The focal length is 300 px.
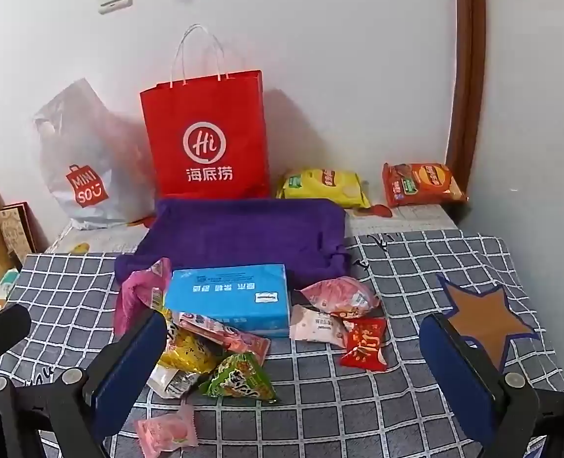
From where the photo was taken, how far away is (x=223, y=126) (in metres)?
0.52

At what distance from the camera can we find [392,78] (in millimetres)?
587

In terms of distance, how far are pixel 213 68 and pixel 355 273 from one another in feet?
1.64

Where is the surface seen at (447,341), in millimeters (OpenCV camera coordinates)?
(51, 35, 80)

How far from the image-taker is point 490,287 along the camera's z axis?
0.40m

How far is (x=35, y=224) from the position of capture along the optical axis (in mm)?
760

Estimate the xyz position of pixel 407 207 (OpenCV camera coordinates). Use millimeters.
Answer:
(270, -46, 615)

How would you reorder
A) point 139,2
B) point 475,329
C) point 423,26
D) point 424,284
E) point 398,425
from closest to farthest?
point 398,425 → point 475,329 → point 424,284 → point 139,2 → point 423,26

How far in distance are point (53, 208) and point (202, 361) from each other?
785 mm

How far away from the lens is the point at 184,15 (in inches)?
19.61

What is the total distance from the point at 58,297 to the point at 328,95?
0.67 metres

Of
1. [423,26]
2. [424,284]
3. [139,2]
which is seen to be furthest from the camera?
[423,26]

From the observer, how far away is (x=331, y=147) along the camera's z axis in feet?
2.21

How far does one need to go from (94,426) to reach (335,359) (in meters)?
0.32

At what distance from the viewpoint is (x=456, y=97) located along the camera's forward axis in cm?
59.2

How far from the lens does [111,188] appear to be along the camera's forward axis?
543 mm

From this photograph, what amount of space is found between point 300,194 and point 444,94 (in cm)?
43.4

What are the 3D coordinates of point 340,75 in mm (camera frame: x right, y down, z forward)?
(123, -331, 586)

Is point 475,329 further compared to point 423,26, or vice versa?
point 423,26

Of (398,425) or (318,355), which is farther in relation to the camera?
(318,355)

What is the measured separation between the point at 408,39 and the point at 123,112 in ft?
2.21

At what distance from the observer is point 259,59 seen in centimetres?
56.4

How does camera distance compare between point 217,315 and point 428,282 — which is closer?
point 217,315
